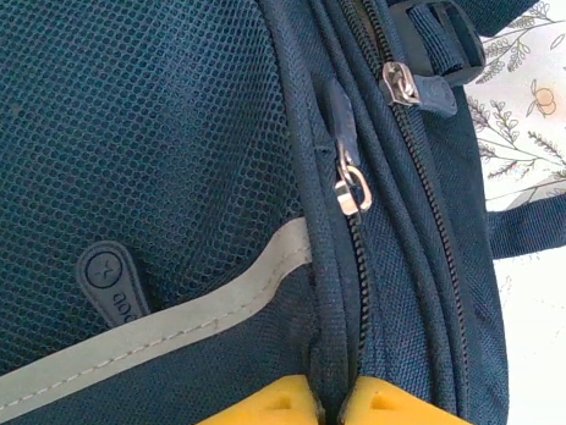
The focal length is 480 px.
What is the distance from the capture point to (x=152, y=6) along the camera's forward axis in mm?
121

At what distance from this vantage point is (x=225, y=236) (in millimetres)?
109

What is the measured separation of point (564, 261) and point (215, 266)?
0.621 ft

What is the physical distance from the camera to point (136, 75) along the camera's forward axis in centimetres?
11.9

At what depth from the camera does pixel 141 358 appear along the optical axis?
0.11 m

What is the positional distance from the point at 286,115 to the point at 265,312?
41mm

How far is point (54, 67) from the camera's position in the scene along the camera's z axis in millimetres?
125

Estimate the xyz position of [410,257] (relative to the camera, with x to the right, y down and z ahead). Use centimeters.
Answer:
(2.9, 1.0, 10.7)

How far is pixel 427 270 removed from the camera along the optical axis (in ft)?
0.35

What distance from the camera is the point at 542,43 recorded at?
231mm

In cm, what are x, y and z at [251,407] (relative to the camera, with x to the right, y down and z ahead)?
(-0.5, 3.2, 7.8)

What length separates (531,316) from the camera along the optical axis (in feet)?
0.71

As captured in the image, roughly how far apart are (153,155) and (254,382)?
58mm

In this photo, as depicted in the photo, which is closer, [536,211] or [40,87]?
[40,87]

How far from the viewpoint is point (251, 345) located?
0.346ft

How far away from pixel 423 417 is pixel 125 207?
0.270ft

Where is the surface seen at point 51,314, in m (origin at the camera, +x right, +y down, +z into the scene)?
(-0.056, 0.025, 0.120)

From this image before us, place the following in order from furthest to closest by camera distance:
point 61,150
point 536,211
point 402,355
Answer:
point 536,211
point 61,150
point 402,355

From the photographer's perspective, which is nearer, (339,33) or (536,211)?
(339,33)

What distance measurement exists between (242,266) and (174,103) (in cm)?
4.4

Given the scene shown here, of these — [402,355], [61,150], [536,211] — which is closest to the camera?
[402,355]

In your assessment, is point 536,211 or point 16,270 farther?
point 536,211

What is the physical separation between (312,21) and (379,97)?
0.03m
